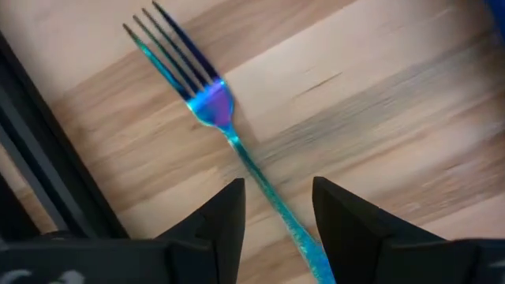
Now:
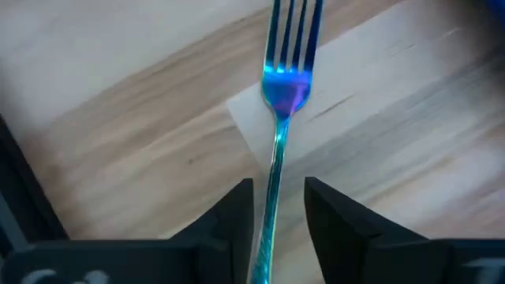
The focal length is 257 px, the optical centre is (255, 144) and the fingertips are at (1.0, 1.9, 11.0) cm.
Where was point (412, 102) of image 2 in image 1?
[397, 81]
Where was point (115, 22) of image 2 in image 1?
out of view
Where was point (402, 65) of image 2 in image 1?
[391, 45]
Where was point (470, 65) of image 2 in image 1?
[457, 48]
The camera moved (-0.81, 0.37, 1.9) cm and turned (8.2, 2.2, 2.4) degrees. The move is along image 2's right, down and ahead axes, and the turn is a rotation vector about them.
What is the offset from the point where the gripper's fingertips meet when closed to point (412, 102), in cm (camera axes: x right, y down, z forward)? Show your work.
Match in image 1: (397, 81)
Lens distortion: small
Corrected for the turn = (397, 81) rotated by (-8.2, -2.2, -2.4) degrees = (379, 114)
Parallax in x = 379 - 412 = -33 px
Pixels from centre = 379 - 255 = 124 px
Depth = (focal length × move right - pixels from centre × move ahead) / parallax = (257 × (-0.81) - 124 × 1.9) / (-33) = (-208.17 - 235.6) / (-33) = -443.77 / (-33) = 13.4 cm
Right of the camera ≈ 8.3 cm
Down from the camera ≈ -2.2 cm
From the fingertips = (right, down, depth) - fingertips = (8.3, -2.2, 13.4) - (1.0, 1.9, 11.0) = (7.3, -4.1, 2.4) cm
Is that point where the fingertips would close? no
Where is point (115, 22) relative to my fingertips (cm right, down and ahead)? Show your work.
Match in image 1: out of view, so can't triangulate
Estimated depth ≈ 13.6 cm
Right of the camera ≈ -7.5 cm
Down from the camera ≈ -6.6 cm
From the fingertips = (right, down, depth) - fingertips = (-7.5, -6.6, 13.6) - (1.0, 1.9, 11.0) = (-8.5, -8.5, 2.6) cm
Is that point where the fingertips would close? no
